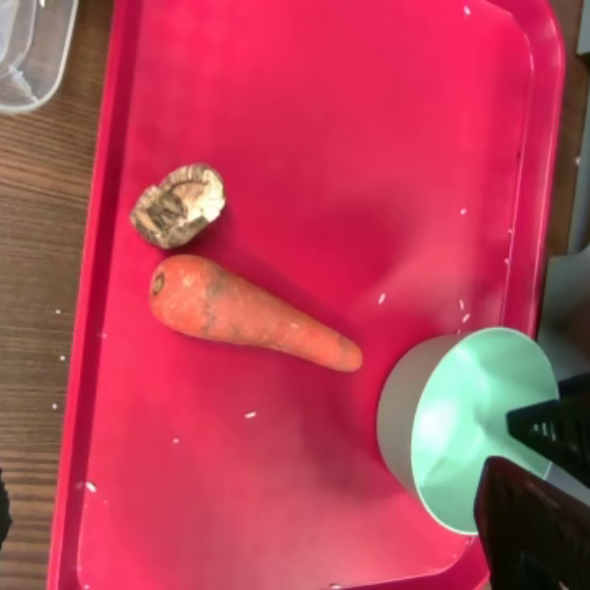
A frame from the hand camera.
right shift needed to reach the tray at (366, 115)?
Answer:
yes
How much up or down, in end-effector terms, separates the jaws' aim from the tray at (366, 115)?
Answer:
It's 1.2 in up.
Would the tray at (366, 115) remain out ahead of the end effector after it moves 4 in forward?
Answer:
yes
